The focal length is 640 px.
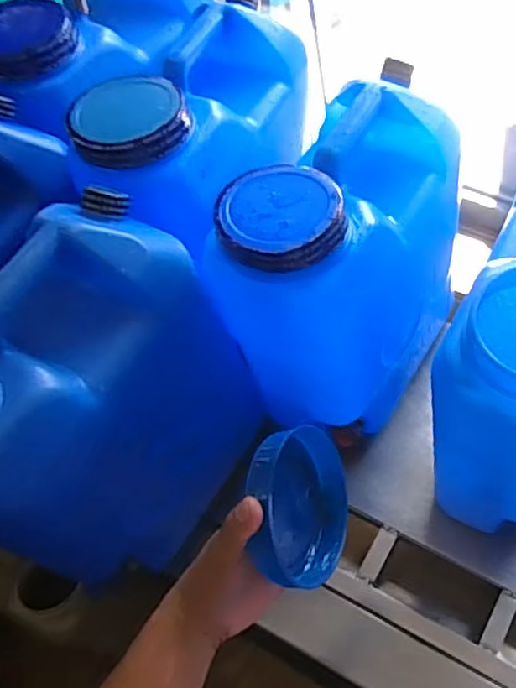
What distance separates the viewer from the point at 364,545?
86.3cm

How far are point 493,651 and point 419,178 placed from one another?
589 mm

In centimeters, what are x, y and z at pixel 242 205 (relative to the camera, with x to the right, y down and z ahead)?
(-0.6, -12.8, 62.1)

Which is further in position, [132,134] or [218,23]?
[218,23]

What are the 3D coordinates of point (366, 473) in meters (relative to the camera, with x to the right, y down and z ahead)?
(0.163, 0.188, 0.896)

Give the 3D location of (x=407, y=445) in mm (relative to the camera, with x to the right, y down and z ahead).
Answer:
(220, 146, 882)

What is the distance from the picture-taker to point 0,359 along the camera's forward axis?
24.88 inches

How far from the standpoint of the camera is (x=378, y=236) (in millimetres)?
635

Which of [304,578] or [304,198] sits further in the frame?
[304,198]

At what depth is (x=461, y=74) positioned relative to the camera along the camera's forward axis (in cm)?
177.2

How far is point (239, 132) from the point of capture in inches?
31.09

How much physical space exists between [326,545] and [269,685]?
1.038 meters

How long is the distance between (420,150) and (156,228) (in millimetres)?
296

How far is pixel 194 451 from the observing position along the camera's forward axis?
31.81 inches

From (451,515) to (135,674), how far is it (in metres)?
0.490

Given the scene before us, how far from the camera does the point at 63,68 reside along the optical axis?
851 mm

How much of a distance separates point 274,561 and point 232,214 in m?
0.318

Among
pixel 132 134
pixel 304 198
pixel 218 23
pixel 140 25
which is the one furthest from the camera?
pixel 140 25

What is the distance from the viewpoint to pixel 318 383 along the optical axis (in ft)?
2.567

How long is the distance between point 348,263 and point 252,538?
28.7 centimetres

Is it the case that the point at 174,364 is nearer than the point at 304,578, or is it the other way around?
the point at 304,578

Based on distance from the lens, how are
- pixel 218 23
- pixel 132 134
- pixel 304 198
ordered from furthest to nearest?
1. pixel 218 23
2. pixel 132 134
3. pixel 304 198

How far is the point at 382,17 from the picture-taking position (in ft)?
6.081
